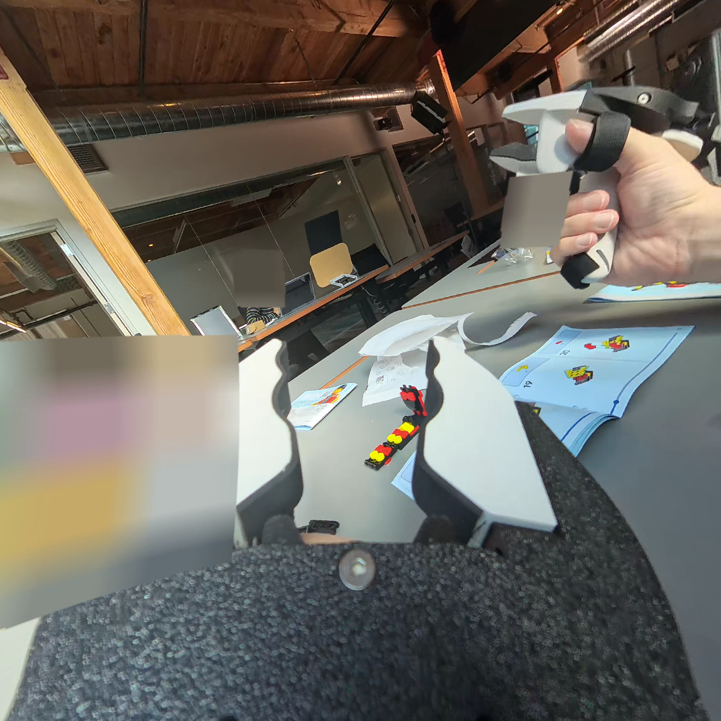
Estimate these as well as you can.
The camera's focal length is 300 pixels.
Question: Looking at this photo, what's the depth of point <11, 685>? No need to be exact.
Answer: 22cm

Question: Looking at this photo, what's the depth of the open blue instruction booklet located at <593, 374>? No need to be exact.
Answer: 25cm

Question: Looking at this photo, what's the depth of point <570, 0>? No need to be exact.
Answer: 492cm

